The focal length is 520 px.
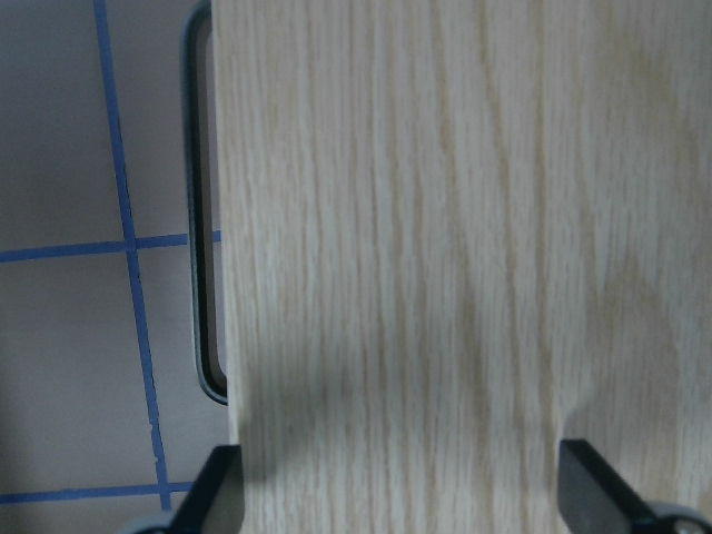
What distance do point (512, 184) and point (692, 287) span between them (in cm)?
6.0

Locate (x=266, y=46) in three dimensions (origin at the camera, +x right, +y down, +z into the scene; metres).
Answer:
(-0.026, -0.063, 0.147)

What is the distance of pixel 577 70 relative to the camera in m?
0.143

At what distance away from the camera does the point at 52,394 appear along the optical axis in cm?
48.8

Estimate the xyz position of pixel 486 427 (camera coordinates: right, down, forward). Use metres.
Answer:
(0.039, 0.048, 0.155)

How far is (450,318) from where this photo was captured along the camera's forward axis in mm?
153

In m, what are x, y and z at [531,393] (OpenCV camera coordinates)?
(0.052, 0.037, 0.153)

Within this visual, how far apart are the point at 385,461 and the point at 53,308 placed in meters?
0.433

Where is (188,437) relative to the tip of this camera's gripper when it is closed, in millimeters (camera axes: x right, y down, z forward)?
(-172, 103, 329)

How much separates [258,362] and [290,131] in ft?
0.227

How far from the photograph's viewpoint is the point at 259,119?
0.149m

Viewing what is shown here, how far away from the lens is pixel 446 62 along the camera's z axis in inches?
5.70

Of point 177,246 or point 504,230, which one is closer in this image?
point 504,230

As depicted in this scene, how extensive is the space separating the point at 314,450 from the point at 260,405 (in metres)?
0.021

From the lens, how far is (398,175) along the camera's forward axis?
0.149 metres

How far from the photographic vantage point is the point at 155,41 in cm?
44.8

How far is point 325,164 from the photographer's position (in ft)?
0.492

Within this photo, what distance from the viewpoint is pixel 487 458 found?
0.513ft

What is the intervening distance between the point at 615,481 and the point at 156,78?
46.2 centimetres

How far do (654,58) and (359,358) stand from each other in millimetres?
118

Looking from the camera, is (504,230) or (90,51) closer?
(504,230)

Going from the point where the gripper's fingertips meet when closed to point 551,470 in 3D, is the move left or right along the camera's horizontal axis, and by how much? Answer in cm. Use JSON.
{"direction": "right", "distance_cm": 4.6}

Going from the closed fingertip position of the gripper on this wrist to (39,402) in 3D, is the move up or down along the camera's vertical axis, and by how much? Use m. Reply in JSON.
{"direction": "down", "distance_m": 0.069}

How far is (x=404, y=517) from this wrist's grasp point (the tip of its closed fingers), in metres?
0.019
